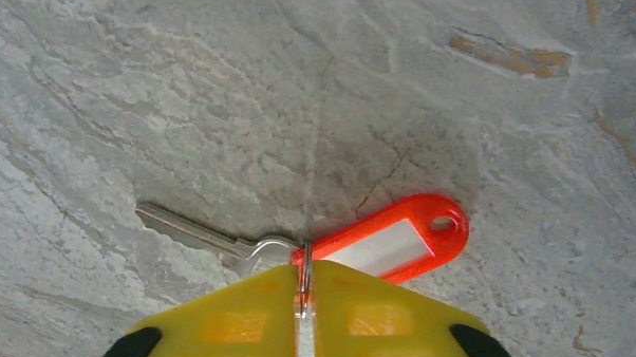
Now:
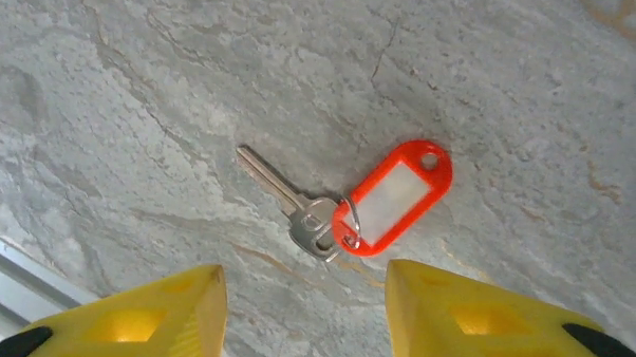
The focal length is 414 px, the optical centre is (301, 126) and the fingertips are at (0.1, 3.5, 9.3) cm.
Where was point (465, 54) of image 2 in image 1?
[482, 205]
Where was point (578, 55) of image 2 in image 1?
[612, 231]
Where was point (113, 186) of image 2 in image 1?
out of view
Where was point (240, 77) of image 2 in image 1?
[176, 173]
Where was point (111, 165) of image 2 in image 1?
out of view
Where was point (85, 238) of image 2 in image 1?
out of view
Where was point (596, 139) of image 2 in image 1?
[597, 309]
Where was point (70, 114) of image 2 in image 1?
out of view
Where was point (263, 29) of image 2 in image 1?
[215, 122]
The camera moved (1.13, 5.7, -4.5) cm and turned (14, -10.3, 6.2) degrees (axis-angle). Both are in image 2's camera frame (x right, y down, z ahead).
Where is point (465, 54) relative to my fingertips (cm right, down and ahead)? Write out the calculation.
In image 1: (482, 205)
Lens distortion: small
Without the rotation = (482, 205) rotated by (-14, 10.3, -6.2) degrees = (615, 304)
Shift in y = 304 - 54 = 250 px
Pixels from centre = 304 - 126 = 178 px
Depth = (focal length × move down - pixels from centre × move ahead) / shift = (414 × 5.7 - 178 × (-4.5)) / 250 = (2359.8 - (-801)) / 250 = 3160.8 / 250 = 12.6 cm
Right of the camera = (x - centre x) × depth / focal length = (465 - 301) × 12.6 / 414 = 5.0 cm
Down from the camera = (y - centre y) × depth / focal length = (54 - 126) × 12.6 / 414 = -2.2 cm
From the fingertips = (right, down, depth) - fingertips = (5.0, -2.2, 12.6) - (0.1, 3.5, 9.3) = (4.9, -5.7, 3.3) cm
Between the fingers? no
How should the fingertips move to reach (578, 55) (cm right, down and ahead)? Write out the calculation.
In image 1: (612, 231)
Lens distortion: small
Without the rotation = (612, 231) rotated by (-14, 10.3, -6.2) degrees = (811, 330)
Shift in y = 330 - 55 = 275 px
Pixels from centre = 330 - 126 = 204 px
Depth = (focal length × move down - pixels from centre × move ahead) / shift = (414 × 5.7 - 204 × (-4.5)) / 275 = (2359.8 - (-918)) / 275 = 3277.8 / 275 = 11.9 cm
Right of the camera ≈ 8.1 cm
Down from the camera ≈ -2.1 cm
From the fingertips = (right, down, depth) - fingertips = (8.1, -2.1, 11.9) - (0.1, 3.5, 9.3) = (8.0, -5.6, 2.6) cm
Between the fingers? no
